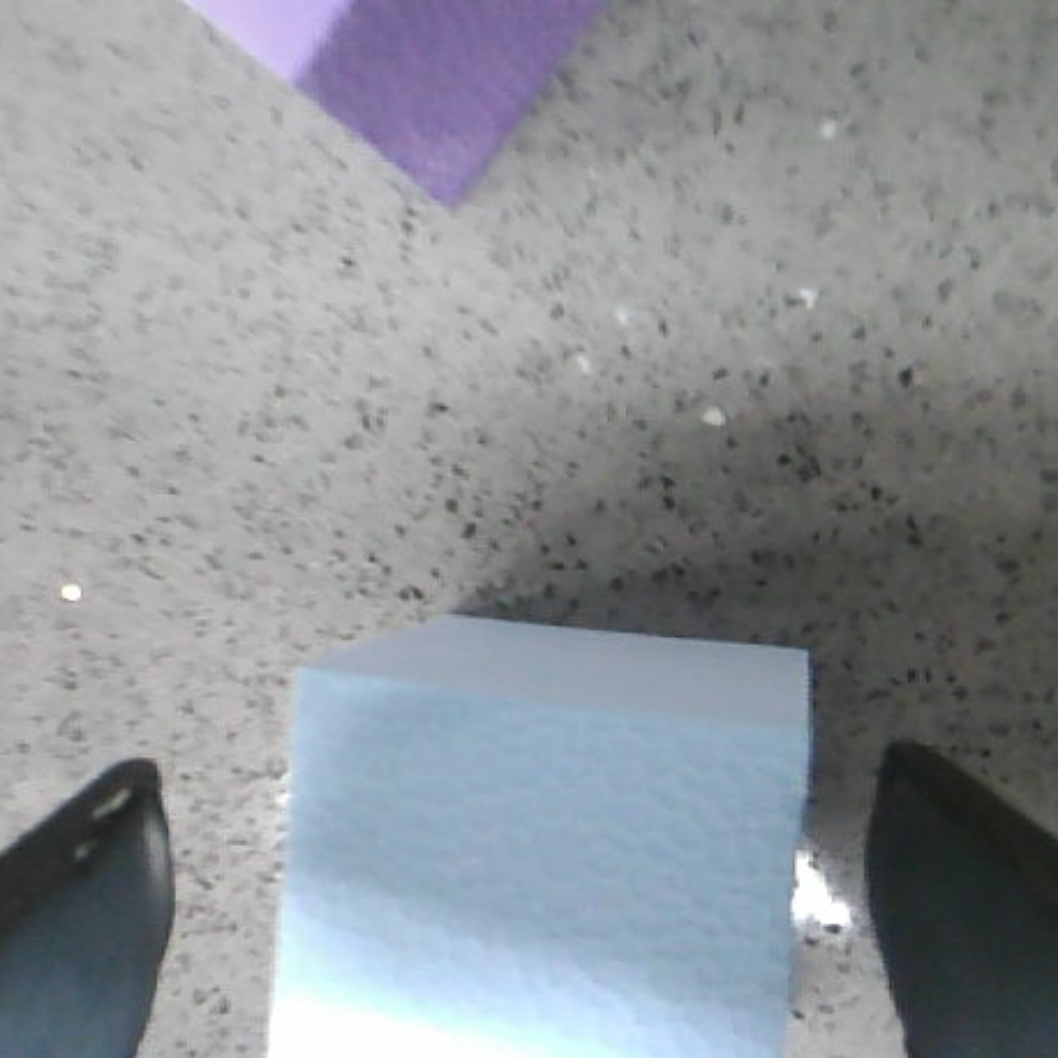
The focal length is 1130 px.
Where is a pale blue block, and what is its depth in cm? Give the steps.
Pixel: (544, 818)
Edge pixels: (286, 856), (791, 893)
Size in pixels = √((791 − 286)² + (893 − 856)²) = 506 px
Real size ≈ 5.8 cm
Depth = focal length × real size ÷ size in pixels = 1130 × 5.8 ÷ 506 = 13.0 cm
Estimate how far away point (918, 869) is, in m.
0.104
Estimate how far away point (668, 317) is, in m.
0.182
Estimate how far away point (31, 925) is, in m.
0.085
